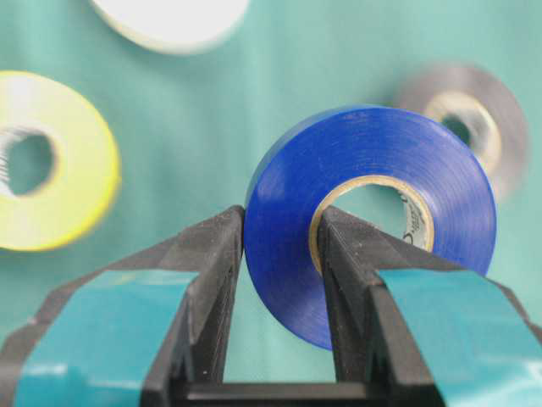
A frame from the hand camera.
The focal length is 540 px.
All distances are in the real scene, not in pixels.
Euclidean distance the point at [389, 128] to the point at [361, 275]: 5.6 centimetres
Euclidean distance the point at [48, 279] to the point at [179, 37]: 12.4 centimetres
Euclidean distance the point at [46, 124] to the point at [185, 111]: 6.4 centimetres
the point at [35, 142] z-depth: 24.9 centimetres
distance camera to the point at [46, 124]: 23.2 centimetres
